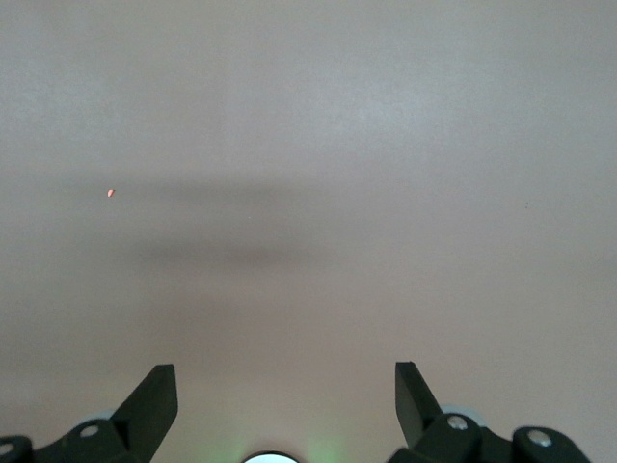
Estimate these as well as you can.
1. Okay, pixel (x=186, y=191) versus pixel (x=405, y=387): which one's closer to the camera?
Pixel (x=405, y=387) is closest.
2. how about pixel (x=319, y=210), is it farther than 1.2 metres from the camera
No
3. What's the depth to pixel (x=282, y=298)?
Roughly 0.628 metres.
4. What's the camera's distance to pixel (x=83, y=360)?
Roughly 0.664 metres.
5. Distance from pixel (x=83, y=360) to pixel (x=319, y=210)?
approx 0.504 metres
